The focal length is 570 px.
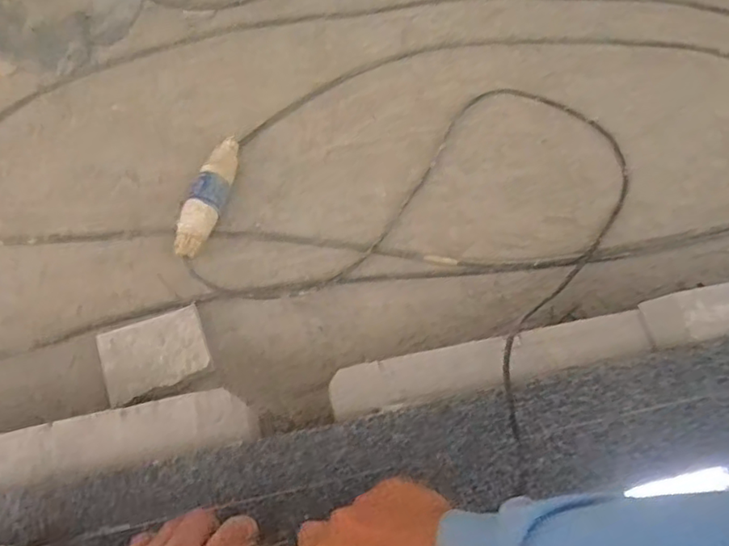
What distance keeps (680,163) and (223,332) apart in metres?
0.766

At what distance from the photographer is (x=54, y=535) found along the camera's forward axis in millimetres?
508

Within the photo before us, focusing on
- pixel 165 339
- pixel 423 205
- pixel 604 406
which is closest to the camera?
pixel 604 406

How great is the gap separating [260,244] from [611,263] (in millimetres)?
503

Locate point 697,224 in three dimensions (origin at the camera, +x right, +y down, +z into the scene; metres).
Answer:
(0.515, -0.075, 0.887)

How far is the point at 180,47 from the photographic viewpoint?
3.130 ft

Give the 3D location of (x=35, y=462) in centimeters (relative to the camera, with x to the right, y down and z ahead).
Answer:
(-32.2, 18.5, 56.2)

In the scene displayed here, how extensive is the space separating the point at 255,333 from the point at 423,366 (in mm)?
257

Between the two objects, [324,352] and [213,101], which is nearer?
[324,352]

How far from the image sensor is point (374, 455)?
53.7cm

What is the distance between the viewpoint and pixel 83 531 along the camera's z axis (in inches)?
19.98

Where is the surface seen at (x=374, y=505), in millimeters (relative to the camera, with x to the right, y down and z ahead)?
(7, 158, 390)

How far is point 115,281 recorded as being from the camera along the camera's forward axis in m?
0.799

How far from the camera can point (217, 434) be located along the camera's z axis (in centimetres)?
57.3

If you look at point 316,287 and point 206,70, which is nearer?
point 316,287

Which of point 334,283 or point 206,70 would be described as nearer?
point 334,283

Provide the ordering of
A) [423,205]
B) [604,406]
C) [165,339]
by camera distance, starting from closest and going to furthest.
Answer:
[604,406], [165,339], [423,205]

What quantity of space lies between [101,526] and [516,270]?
596mm

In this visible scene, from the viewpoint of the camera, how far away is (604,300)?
2.701ft

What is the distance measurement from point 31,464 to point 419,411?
38.3cm

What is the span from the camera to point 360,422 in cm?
55.4

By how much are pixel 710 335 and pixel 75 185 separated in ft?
2.772

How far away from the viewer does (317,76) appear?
3.087ft
